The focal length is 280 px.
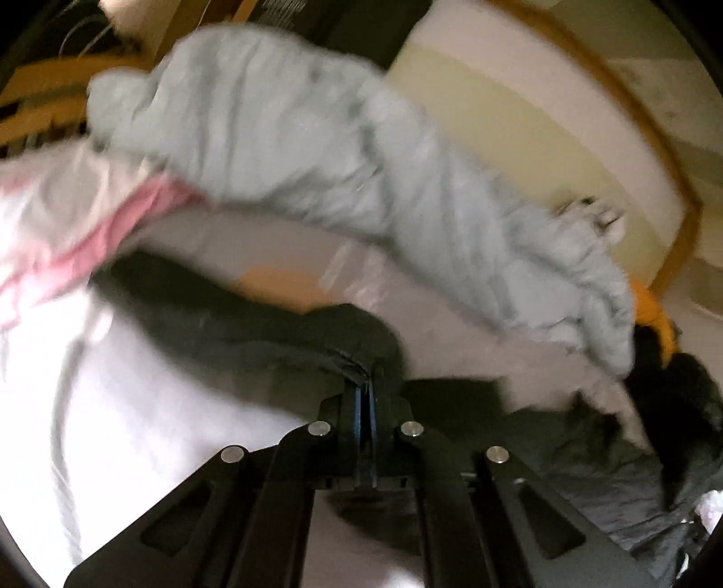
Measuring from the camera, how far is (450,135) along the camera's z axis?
0.702 meters

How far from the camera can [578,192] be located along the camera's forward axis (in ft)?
2.295

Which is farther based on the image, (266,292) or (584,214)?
(584,214)

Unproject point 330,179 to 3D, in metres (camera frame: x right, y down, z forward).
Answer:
(-0.045, -0.191, 0.405)

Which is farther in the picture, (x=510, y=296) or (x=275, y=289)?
(x=510, y=296)

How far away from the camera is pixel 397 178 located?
406 mm

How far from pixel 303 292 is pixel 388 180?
0.775 ft

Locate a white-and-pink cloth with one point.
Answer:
(91, 226)

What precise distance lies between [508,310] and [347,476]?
443 mm

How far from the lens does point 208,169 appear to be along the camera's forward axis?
0.315m

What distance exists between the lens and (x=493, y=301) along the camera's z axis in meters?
0.415

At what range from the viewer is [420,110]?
0.401 meters

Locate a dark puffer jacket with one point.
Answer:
[253, 326]

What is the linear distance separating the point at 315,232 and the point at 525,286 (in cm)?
38.4

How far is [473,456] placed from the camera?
2.71 inches

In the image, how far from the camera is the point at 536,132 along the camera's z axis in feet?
2.094

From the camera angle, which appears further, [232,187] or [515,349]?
[515,349]

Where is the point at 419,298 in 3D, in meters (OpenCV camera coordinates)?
(0.092, -0.005, 0.422)

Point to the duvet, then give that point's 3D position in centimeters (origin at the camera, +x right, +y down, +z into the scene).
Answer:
(294, 136), at (-10.0, -25.2, 36.1)

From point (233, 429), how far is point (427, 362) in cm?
22.7
